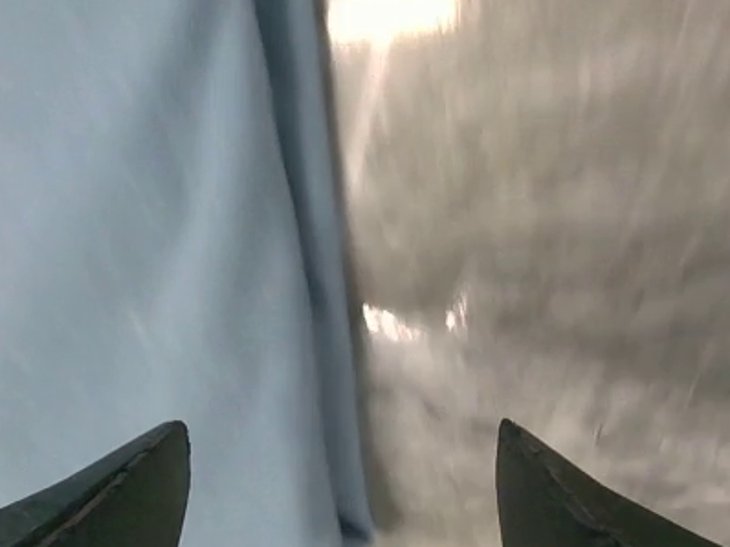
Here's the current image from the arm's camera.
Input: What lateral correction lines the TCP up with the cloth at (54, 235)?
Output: From here, 86 mm to the left.
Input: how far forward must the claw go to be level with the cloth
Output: Around 77 mm to go.
